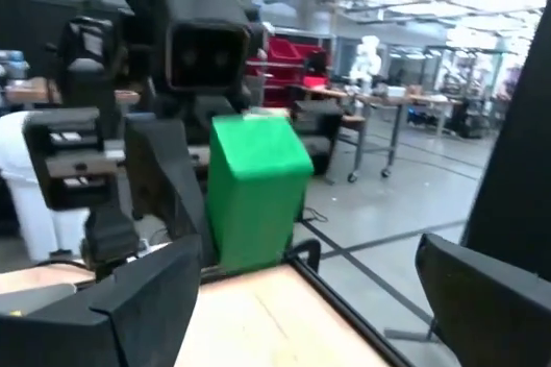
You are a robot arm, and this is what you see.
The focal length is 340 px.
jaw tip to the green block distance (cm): 3
